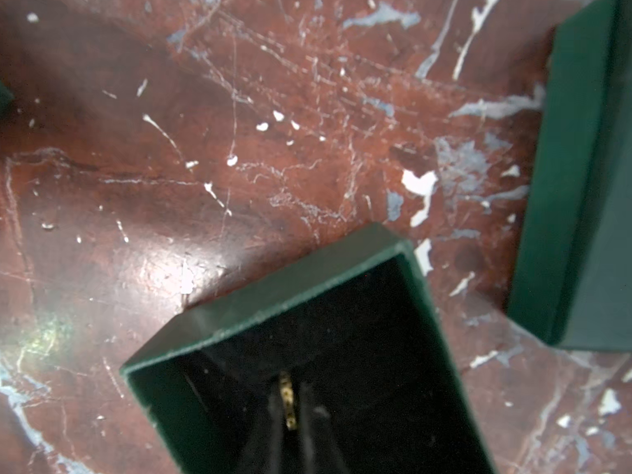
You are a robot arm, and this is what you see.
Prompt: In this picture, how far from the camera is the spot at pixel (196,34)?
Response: approx. 86 millimetres

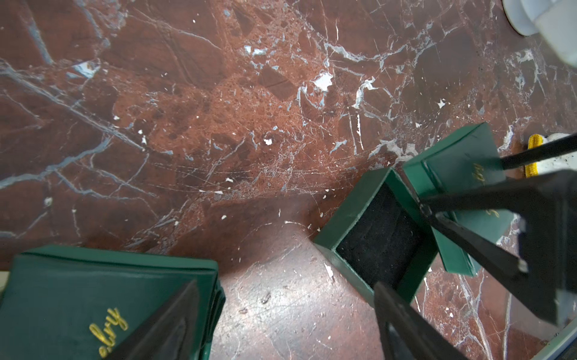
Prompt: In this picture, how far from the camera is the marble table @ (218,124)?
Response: approx. 153 millimetres

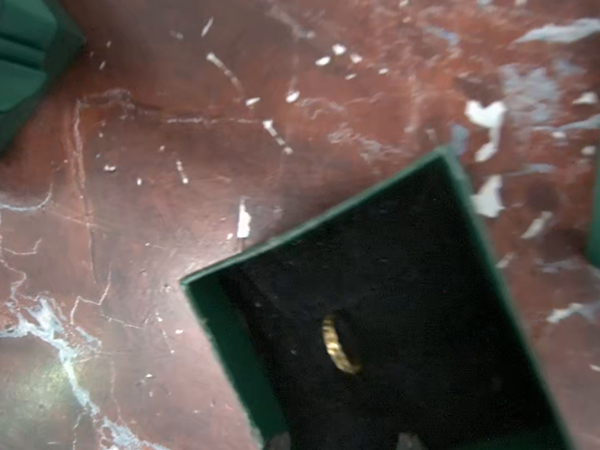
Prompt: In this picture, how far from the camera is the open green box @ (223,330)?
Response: approx. 113 millimetres

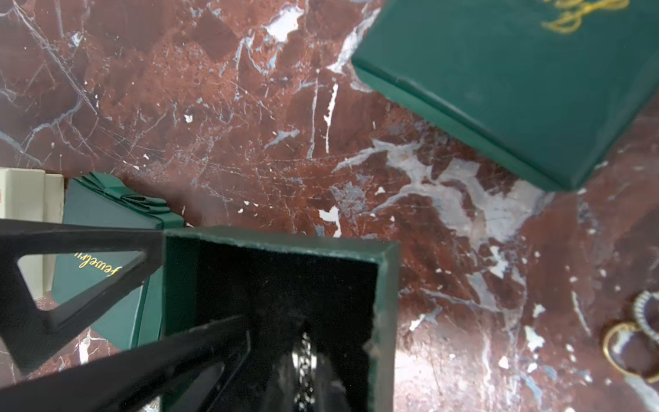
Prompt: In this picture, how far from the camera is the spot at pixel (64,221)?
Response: approx. 182 millimetres

